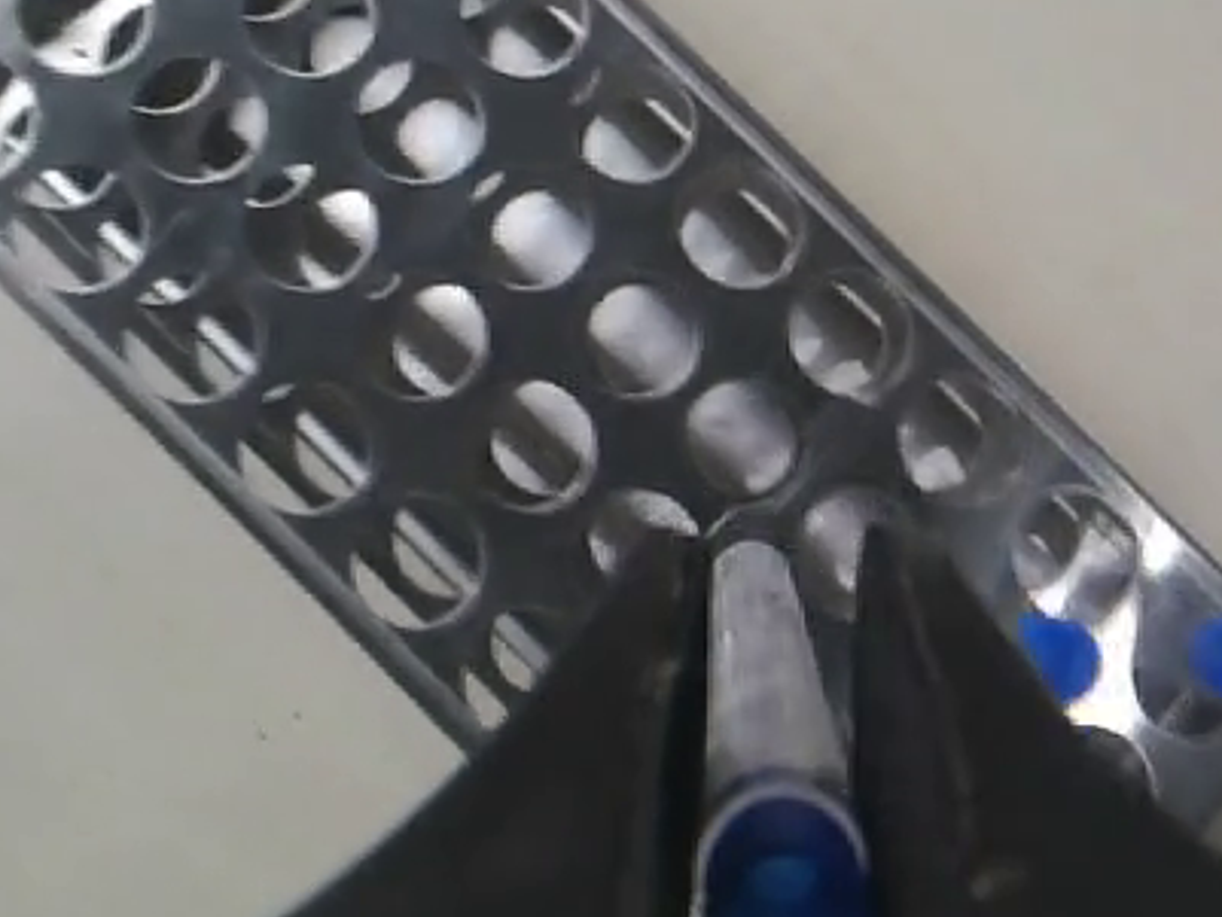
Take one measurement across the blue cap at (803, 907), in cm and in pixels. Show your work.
Actual size: about 1.0 cm
Edge pixels: (705, 907), (866, 907)
Size in the image = 866 - 705 = 161 px
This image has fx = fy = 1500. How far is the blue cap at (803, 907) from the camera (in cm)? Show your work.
Distance from the camera = focal length * actual size / size in the image = 1500 * 1.0 / 161 = 9.3 cm
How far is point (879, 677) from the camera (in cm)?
10.0
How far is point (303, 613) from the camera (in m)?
0.331
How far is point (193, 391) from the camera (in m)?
0.247
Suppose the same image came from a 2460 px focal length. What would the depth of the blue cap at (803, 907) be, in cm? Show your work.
Distance from the camera = focal length * actual size / size in the image = 2460 * 1.0 / 161 = 15.3 cm
